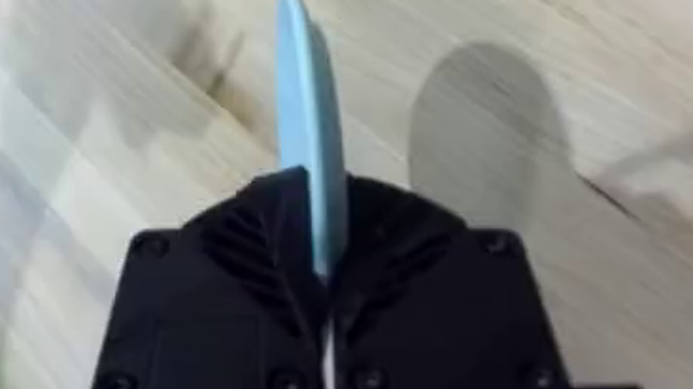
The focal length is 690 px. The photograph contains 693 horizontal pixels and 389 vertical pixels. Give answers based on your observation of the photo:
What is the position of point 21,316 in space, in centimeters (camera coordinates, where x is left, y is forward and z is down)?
(22.9, 48.7, 8.6)

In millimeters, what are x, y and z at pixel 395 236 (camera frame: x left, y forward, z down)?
(-11, 156, 9)

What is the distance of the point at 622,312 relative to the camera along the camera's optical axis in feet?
1.054

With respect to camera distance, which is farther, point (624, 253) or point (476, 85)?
point (476, 85)

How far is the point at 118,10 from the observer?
44.1 centimetres

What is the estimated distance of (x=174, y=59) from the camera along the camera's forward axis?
42.2cm

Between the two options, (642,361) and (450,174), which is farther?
(450,174)

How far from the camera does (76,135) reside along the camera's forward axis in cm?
46.0

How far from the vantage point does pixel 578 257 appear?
12.90 inches

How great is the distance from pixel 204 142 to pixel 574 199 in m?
0.214

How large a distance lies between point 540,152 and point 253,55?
17.1 centimetres

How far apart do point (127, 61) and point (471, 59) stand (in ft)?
0.742

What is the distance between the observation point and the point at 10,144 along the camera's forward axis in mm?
488

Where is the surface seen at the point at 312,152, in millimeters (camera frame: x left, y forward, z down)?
(8, 165, -10)

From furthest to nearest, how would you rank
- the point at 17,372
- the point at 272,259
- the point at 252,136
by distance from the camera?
the point at 17,372
the point at 252,136
the point at 272,259

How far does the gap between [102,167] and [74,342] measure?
12.0cm

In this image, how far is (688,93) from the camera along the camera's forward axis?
304mm

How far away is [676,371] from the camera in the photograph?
313 mm

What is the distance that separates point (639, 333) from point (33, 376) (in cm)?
39.1

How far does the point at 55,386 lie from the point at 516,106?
1.171 ft

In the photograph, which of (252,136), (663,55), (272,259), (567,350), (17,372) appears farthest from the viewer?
(17,372)

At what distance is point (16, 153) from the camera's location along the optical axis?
1.591 ft
